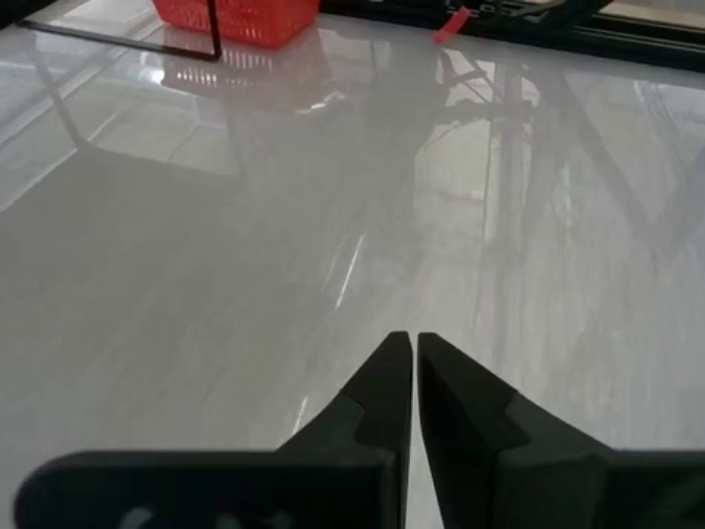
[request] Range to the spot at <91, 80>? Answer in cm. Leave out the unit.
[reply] 39.3
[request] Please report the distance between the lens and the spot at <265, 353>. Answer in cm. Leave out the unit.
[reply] 22.3
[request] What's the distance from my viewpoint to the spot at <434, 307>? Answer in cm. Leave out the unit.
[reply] 24.4
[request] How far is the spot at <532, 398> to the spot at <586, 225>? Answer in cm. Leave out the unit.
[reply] 13.4
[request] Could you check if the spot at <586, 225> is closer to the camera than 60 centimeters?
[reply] Yes
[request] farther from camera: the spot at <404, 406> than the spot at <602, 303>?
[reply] No
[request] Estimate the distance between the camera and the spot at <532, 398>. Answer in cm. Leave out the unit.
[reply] 21.0
